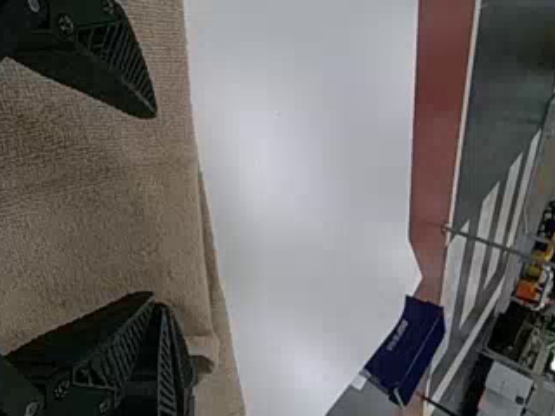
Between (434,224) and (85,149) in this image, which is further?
(434,224)

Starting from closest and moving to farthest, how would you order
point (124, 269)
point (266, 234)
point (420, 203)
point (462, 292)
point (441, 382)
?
1. point (124, 269)
2. point (266, 234)
3. point (420, 203)
4. point (462, 292)
5. point (441, 382)

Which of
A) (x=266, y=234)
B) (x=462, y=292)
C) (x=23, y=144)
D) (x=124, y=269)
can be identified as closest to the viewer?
(x=23, y=144)

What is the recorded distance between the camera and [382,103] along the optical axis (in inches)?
17.15

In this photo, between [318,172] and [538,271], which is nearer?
[318,172]

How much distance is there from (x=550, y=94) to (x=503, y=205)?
179.7 centimetres

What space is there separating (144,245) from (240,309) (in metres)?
0.14

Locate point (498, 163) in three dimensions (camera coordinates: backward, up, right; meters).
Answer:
(-4.152, 0.511, 2.553)

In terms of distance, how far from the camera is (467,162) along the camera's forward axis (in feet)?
11.02

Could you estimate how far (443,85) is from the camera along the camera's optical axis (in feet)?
8.57

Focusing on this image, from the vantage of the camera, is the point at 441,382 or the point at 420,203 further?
the point at 441,382

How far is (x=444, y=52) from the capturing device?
97.53 inches

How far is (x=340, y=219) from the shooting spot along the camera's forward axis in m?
0.45

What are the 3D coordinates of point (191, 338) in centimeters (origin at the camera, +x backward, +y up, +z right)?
(-29.9, -10.3, -6.7)

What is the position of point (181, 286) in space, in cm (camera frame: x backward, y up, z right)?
(-28.1, -5.8, -7.0)

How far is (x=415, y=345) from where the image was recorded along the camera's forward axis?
200.5 cm

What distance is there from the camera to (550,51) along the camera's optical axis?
4471 millimetres

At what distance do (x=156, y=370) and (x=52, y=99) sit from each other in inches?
5.43

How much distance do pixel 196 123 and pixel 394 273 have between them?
47.3 centimetres

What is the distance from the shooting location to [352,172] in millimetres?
436

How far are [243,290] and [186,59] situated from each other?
214 mm

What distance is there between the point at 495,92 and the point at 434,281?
1.93m

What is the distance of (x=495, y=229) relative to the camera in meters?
4.96
